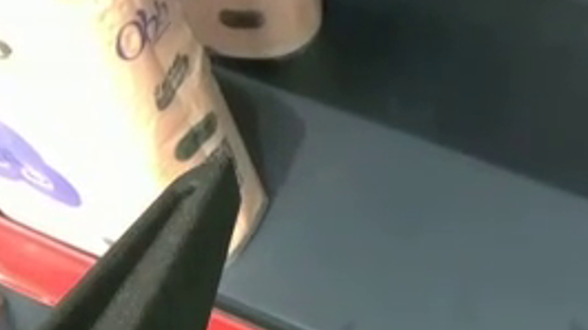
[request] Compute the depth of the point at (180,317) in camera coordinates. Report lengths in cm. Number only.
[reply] 10.5
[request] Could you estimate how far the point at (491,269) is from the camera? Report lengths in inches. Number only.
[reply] 14.1
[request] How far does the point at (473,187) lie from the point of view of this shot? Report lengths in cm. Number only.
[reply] 39.1
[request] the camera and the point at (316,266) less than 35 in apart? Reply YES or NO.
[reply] YES.
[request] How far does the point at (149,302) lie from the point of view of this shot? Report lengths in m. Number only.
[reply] 0.095
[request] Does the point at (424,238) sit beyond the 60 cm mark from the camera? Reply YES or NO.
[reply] NO.
